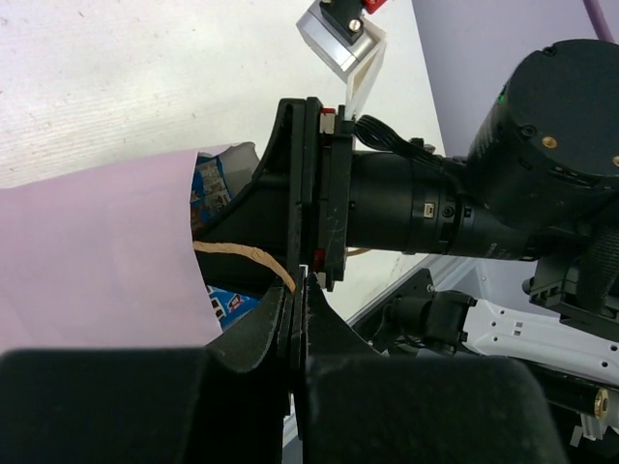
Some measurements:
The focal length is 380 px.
Of the two, the spot at <451, 233> and the spot at <498, 343>, which one is farther back? Answer in JSON.

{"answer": "spot at <498, 343>"}

Which is nearer to the camera, would you say: the spot at <221, 115> or the spot at <463, 151>? Answer in JSON.

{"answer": "spot at <221, 115>"}

Along the viewing direction, how far away is the spot at <551, 254>, in meters? Round it. Answer in JSON.

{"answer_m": 0.20}

What's the range from the camera to the spot at <567, 77>, in meters? Round it. Answer in JSON.

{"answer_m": 0.13}

How far does the camera sit from the spot at <518, 407>, in meters? Round it. Answer in JSON.

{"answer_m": 0.03}

I'm wondering how far the spot at <518, 407> is from the spot at <567, 77>. Answer in meters. Round it. Answer in JSON.

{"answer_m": 0.13}

